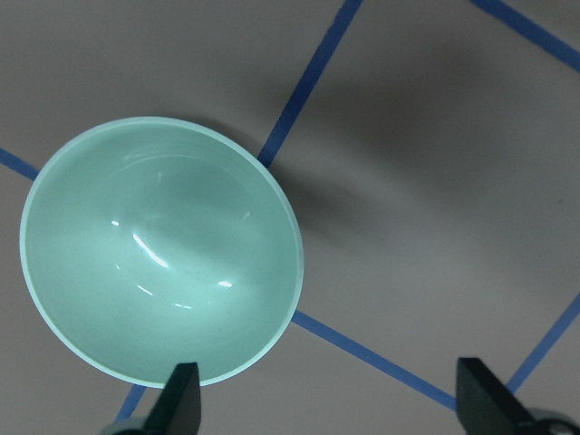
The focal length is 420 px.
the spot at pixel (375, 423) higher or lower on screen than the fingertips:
lower
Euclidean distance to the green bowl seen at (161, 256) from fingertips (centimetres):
14.7
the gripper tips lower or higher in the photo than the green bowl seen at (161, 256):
lower
